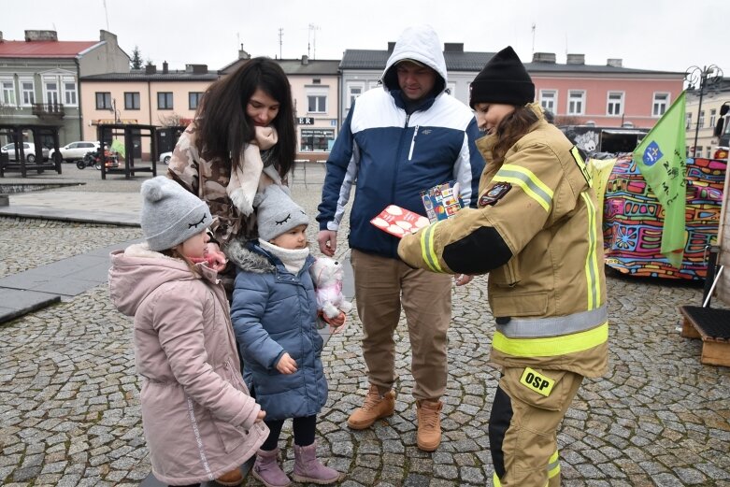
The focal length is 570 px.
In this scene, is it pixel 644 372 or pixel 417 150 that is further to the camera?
pixel 644 372

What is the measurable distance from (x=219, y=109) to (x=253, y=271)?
2.22 feet

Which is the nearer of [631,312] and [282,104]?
[282,104]

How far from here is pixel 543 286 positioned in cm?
183

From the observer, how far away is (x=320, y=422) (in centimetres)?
320

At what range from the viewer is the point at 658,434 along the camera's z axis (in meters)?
3.15

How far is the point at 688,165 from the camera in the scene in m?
6.39

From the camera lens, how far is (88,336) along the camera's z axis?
4.56m

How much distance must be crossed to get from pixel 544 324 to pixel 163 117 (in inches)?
1827

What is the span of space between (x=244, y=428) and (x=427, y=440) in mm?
1132

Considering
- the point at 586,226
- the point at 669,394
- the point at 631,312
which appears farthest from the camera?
the point at 631,312

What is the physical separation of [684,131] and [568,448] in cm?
474

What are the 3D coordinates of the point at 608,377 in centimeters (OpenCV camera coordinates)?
(169, 93, 395)

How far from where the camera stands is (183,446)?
2.03 metres

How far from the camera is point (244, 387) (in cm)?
225

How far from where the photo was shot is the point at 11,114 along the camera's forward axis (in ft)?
153

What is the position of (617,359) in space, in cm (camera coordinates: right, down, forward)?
(190, 87, 429)

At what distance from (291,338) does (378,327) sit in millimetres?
787

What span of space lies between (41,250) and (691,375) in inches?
305

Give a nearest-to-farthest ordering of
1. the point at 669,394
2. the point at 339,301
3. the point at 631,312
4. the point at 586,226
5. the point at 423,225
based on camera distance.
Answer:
the point at 586,226
the point at 423,225
the point at 339,301
the point at 669,394
the point at 631,312

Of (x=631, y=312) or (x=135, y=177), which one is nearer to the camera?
(x=631, y=312)

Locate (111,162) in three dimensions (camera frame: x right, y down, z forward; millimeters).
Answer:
(-12654, -4063, 28469)

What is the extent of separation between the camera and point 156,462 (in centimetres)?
205
